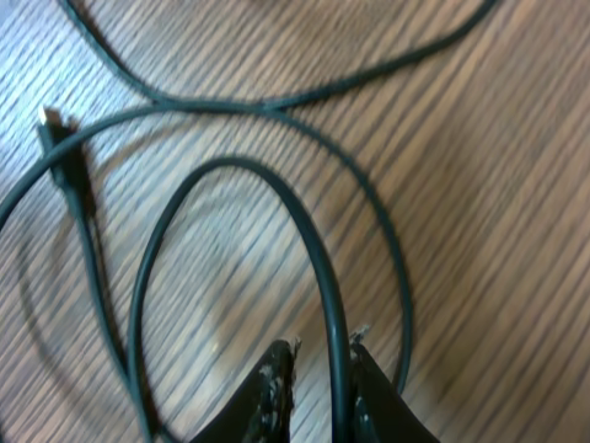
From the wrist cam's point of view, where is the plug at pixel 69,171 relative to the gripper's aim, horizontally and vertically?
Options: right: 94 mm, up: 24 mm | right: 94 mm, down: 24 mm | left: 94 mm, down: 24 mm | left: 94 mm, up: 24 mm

left: 94 mm, up: 24 mm

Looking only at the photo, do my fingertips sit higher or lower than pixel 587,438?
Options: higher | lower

higher

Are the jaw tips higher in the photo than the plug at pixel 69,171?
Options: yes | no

no

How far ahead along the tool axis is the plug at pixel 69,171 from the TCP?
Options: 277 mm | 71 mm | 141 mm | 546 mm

71 mm

